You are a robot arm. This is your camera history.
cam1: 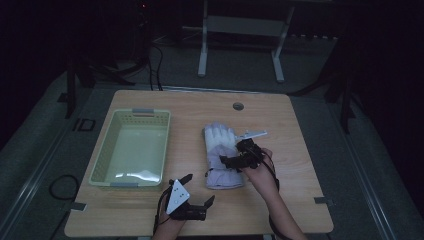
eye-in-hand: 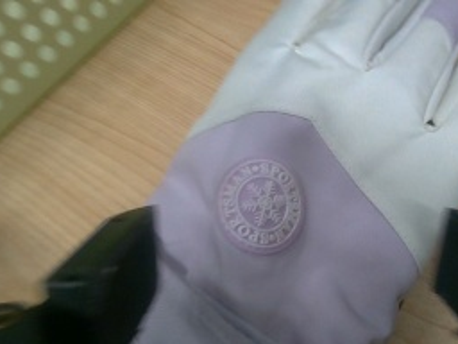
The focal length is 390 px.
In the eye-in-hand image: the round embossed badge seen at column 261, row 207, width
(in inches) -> 1.0
